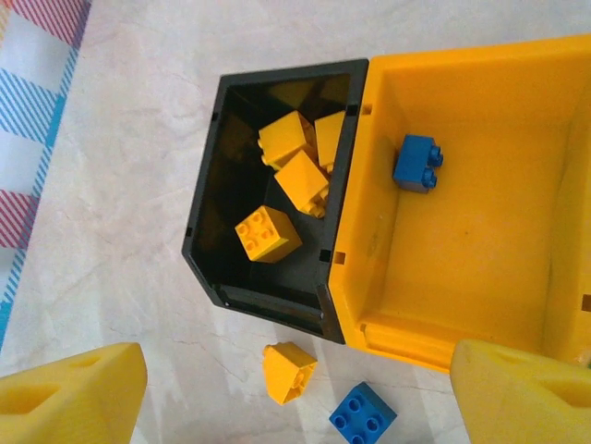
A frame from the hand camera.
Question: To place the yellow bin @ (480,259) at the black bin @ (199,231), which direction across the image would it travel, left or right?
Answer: left

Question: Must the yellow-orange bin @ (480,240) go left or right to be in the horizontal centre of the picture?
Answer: left

